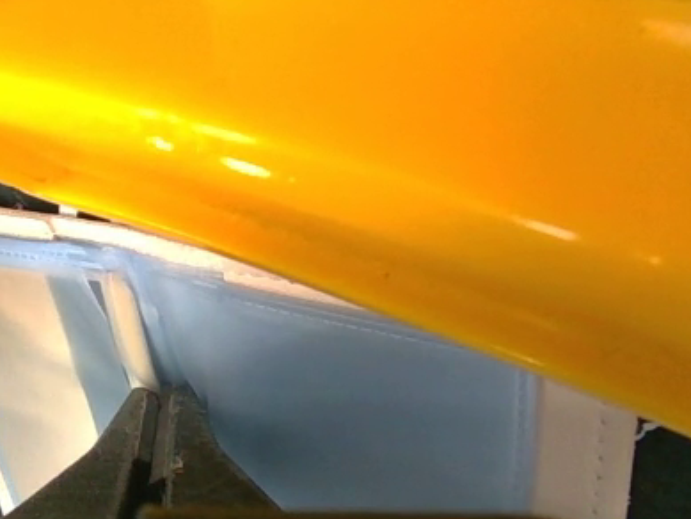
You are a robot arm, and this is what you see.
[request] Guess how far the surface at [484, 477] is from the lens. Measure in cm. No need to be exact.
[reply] 11 cm.
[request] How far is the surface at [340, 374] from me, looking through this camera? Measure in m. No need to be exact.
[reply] 0.12 m.
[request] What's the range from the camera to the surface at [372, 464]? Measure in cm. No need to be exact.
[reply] 12 cm.
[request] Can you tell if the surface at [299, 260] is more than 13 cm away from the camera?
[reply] Nope.
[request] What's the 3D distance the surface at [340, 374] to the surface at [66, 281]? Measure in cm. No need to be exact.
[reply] 6 cm.
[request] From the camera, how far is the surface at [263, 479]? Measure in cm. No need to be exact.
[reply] 14 cm.
